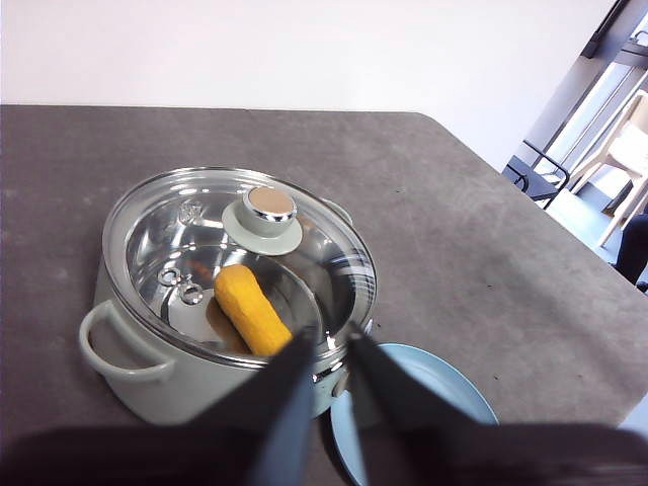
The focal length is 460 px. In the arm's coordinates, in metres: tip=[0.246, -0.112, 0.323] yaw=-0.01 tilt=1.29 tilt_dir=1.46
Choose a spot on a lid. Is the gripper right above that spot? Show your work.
Lid: at (204, 218)
Spot straight below the gripper: below the picture
Gap right in the picture ≈ -0.073 m
Gap up in the picture ≈ 0.290 m
Picture right, in the arm's axes = (cos(yaw), sin(yaw)) = (cos(-0.01), sin(-0.01)) = (1.000, -0.010)
Picture up, in the arm's axes = (-sin(yaw), cos(yaw)) = (0.010, 1.000)
Move = gap right × picture right + gap up × picture up = -0.073 × (1.000, -0.010) + 0.290 × (0.010, 1.000) = (-0.070, 0.291) m
Target = tip + move = (0.246, -0.112) + (-0.070, 0.291) = (0.176, 0.179) m
Length of the move = √((-0.070)² + 0.291²) = 0.299 m
Lined up (within 0.02 m)? 0.299 ≥ 0.02, so no
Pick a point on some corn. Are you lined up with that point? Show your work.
Corn: at (251, 309)
Spot straight below the gripper: below the picture
Gap right in the picture ≈ -0.007 m
Gap up in the picture ≈ 0.221 m
Picture right, in the arm's axes = (cos(yaw), sin(yaw)) = (cos(-0.01), sin(-0.01)) = (1.000, -0.010)
Picture up, in the arm's axes = (-sin(yaw), cos(yaw)) = (0.010, 1.000)
Move = gap right × picture right + gap up × picture up = -0.007 × (1.000, -0.010) + 0.221 × (0.010, 1.000) = (-0.005, 0.221) m
Target = tip + move = (0.246, -0.112) + (-0.005, 0.221) = (0.241, 0.109) m
Length of the move = √((-0.005)² + 0.221²) = 0.221 m
Lined up (within 0.02 m)? 0.221 ≥ 0.02, so no
